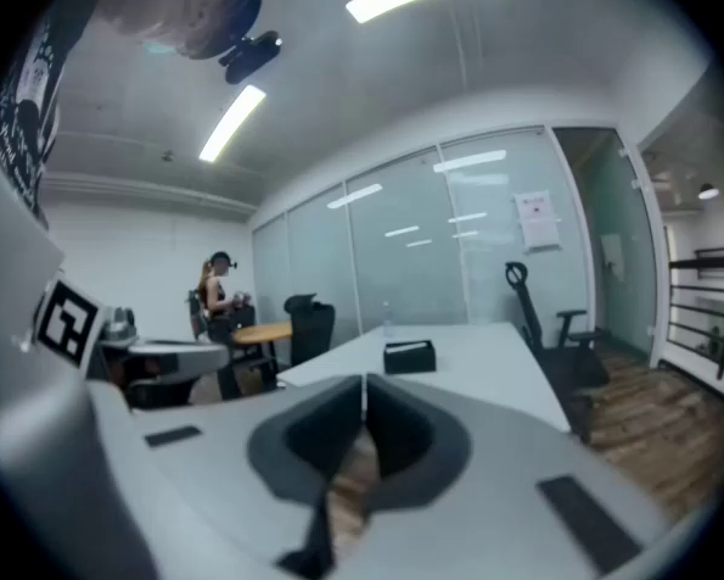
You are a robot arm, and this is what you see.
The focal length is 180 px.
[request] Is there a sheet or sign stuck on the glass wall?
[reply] Yes, near the door.
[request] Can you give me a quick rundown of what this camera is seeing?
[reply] It's a wide fisheye view of an office-type room with frosted glass panels, strip lights on the ceiling and wood-look flooring. A gripper fills the bottom of the frame, with a white table and dark office chairs beyond it. Someone is over on the left near a small round wooden table.
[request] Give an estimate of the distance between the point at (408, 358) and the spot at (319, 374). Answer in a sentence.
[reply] The point at (408, 358) and the spot at (319, 374) are 1.2 ft apart.
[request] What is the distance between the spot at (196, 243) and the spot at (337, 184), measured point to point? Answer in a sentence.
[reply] Taking depth into account, the spot at (196, 243) and the spot at (337, 184) are 9.1 ft apart.
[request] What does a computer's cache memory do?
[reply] It keeps frequently used data close to the processor so it can be fetched faster than from main memory.
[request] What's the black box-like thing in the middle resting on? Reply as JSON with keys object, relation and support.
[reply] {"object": "black box", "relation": "on", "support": "white table"}
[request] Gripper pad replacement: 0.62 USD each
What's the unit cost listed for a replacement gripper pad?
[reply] A replacement gripper pad is listed at 0.62 USD.
